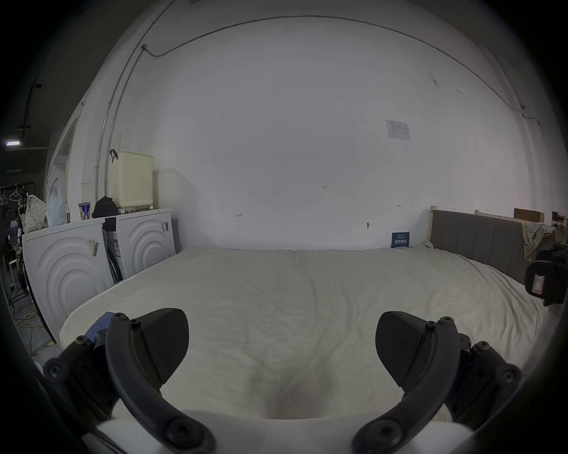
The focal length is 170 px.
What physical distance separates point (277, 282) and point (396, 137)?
1.397m

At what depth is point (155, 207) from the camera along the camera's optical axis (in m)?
1.364

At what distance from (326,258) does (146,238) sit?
1.223 m

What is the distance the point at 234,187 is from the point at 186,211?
0.508 m

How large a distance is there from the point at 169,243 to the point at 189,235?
206 millimetres

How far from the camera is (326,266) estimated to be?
851mm

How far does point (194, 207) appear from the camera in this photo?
4.289 ft

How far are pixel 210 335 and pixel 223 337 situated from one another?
0.040 meters

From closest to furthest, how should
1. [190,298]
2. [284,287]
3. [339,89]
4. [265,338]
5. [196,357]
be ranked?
[196,357], [265,338], [190,298], [284,287], [339,89]

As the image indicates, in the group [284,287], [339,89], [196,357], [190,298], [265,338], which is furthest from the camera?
[339,89]

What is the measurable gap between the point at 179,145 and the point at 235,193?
0.775 metres

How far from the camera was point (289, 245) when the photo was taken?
4.128 ft

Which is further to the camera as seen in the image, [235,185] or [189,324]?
[235,185]

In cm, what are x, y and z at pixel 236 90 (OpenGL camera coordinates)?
(-41.9, 120.4, -111.0)

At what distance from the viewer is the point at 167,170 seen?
1.289 m

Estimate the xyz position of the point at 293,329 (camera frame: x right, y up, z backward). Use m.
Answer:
(0.026, -0.279, -0.408)

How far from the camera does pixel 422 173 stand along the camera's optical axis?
1.054 meters

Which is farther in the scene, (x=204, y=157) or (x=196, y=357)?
(x=204, y=157)

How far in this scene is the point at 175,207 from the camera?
1332 millimetres

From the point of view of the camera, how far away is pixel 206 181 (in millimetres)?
1261

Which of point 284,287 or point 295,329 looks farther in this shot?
point 284,287

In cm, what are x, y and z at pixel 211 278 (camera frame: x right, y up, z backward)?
(-33.7, -23.3, -70.8)

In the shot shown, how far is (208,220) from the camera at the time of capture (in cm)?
130.8
